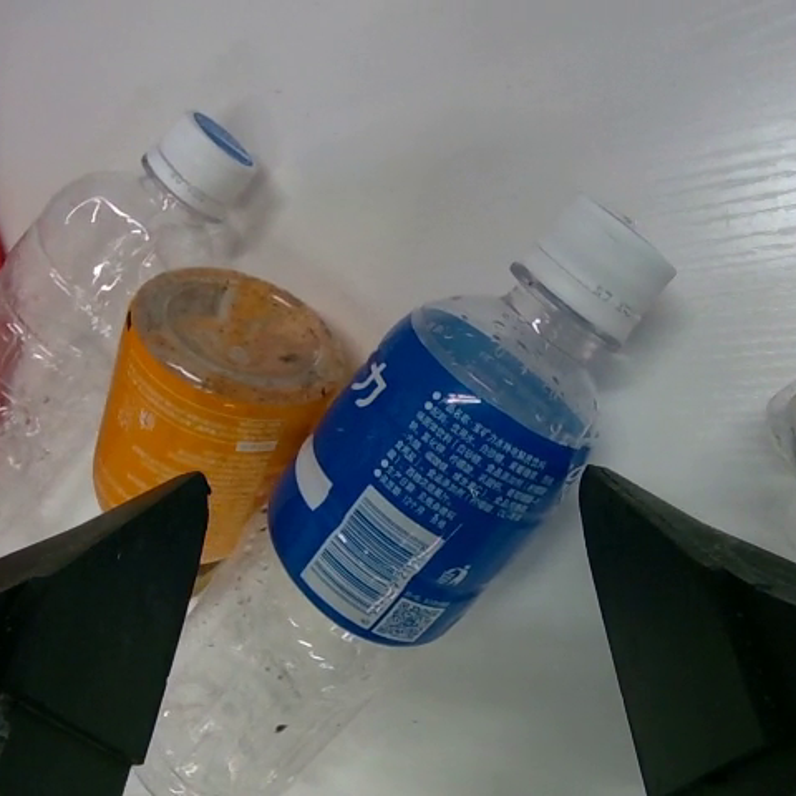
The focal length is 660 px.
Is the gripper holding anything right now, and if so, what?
Nothing visibly; its jaws look open.

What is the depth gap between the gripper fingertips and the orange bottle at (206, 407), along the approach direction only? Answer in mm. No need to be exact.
29

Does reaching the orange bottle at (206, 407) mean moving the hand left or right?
left

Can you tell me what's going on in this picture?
Clear plastic bottles with white caps, one wearing a blue label, lie on a pale surface beside a dirty orange container, with a gripper's dark jaws in the foreground.

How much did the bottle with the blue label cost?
The photo doesn't show a price, so I can't tell.

